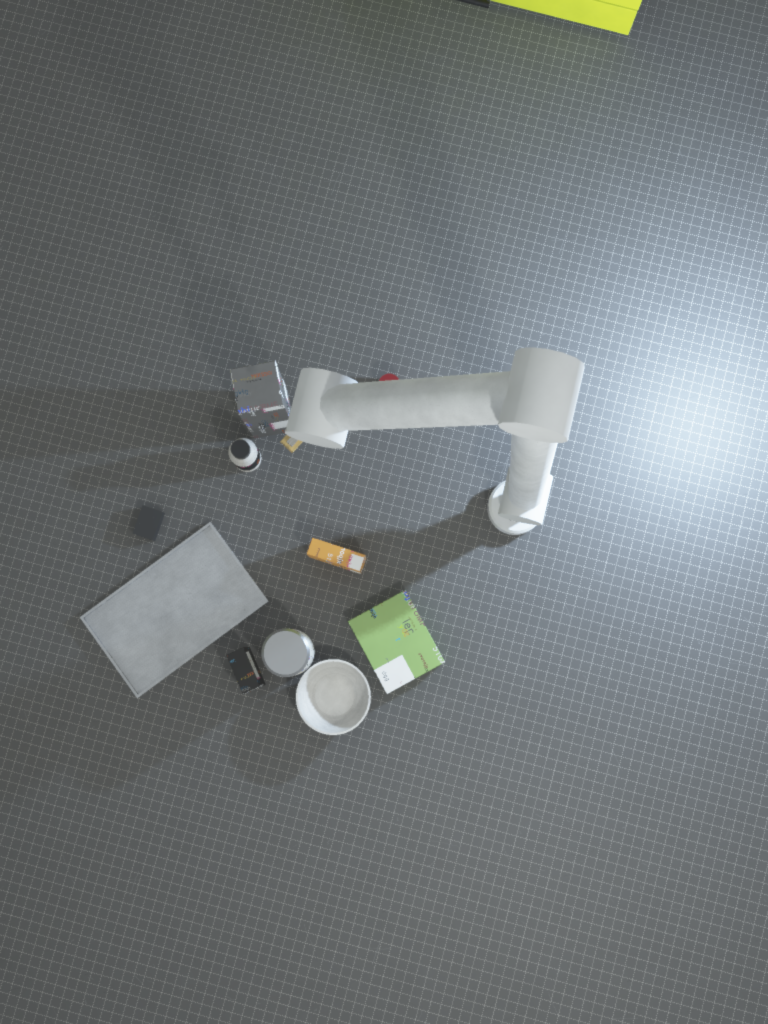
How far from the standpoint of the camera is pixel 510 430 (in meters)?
1.110

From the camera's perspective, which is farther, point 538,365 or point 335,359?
point 335,359

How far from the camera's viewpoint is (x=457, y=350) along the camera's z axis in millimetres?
1915

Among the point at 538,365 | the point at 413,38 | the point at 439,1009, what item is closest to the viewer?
the point at 538,365

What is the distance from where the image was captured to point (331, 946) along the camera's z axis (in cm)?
180.7

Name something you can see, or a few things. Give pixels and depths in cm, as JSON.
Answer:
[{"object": "bowl", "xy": [333, 697], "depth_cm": 184.7}, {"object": "bottle", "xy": [244, 454], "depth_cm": 180.1}]

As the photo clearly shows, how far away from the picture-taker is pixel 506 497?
171.1 cm

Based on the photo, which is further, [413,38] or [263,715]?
[413,38]

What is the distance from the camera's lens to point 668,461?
1.892 m

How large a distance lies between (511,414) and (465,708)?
0.873 meters

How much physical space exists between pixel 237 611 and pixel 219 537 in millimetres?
124

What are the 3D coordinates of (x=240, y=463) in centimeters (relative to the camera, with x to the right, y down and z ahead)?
(-22.7, -7.7, 182.4)

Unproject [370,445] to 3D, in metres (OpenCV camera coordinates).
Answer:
(-0.022, -0.110, 1.898)

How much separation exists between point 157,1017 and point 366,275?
1.237 meters

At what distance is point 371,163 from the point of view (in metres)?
1.953

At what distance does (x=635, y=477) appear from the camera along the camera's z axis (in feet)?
6.198

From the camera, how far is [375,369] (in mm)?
1913

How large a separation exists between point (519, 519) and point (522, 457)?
0.435m
